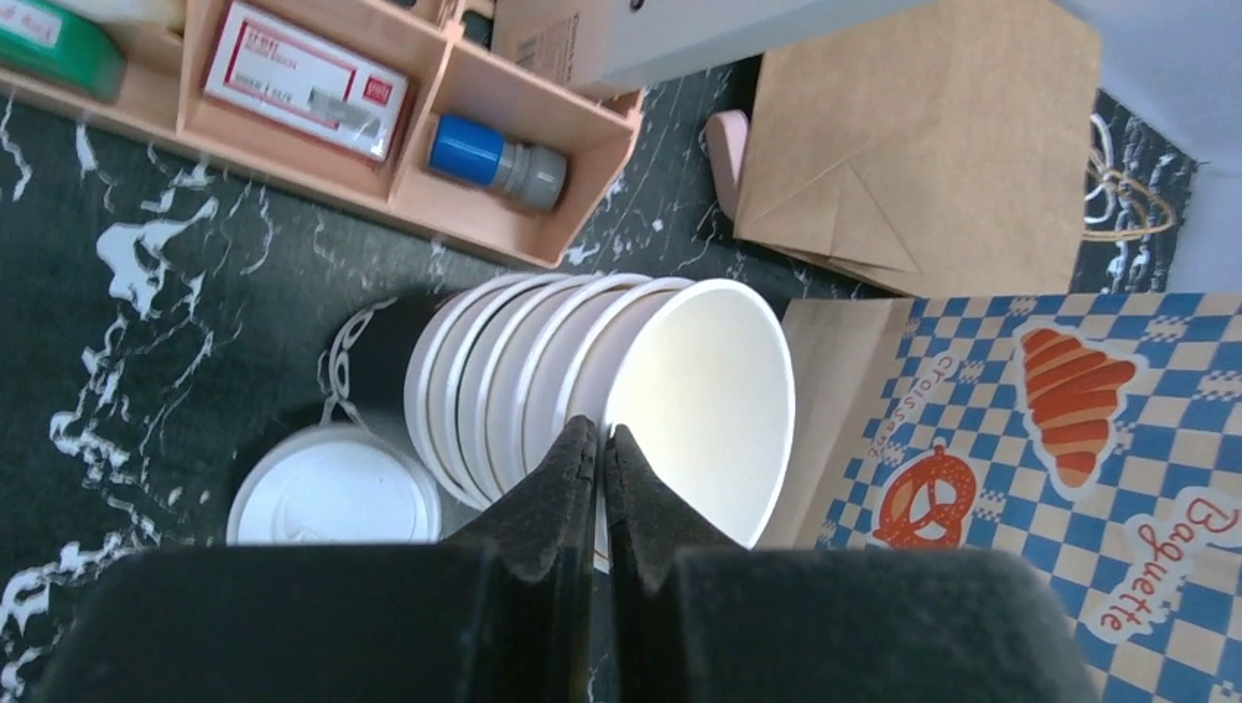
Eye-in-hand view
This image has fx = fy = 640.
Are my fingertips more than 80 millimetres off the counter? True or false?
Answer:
true
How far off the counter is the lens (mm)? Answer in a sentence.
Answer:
It's 333 millimetres up.
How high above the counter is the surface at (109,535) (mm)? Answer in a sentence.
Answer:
It's 0 millimetres up.
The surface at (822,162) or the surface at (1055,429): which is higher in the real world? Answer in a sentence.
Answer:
It's the surface at (1055,429).
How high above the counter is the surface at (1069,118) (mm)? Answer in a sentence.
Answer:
Its height is 39 millimetres.
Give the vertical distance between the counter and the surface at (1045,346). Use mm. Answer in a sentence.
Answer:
It's 179 millimetres up.
